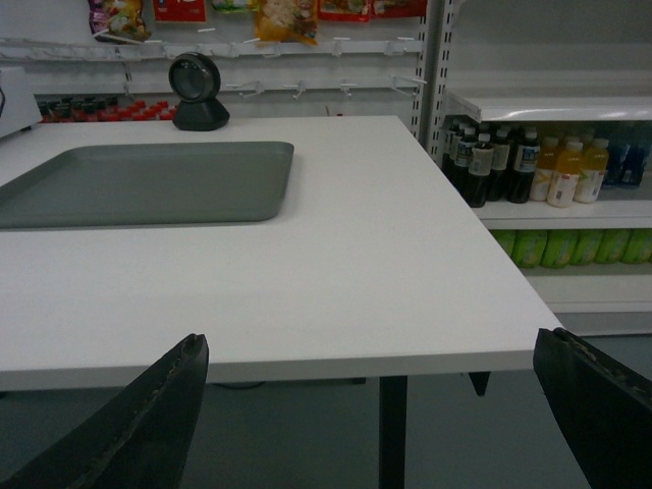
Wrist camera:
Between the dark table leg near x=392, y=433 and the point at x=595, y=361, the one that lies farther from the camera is the dark table leg near x=392, y=433.
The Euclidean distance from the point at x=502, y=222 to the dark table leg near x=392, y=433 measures 29.1 in.
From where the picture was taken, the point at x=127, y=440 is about 2.6 in away.
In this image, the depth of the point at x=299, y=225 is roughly 17.2 in.
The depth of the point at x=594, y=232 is 51.9 in.
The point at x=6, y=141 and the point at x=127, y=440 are 35.8 in apart.
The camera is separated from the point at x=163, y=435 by 3.1 in.
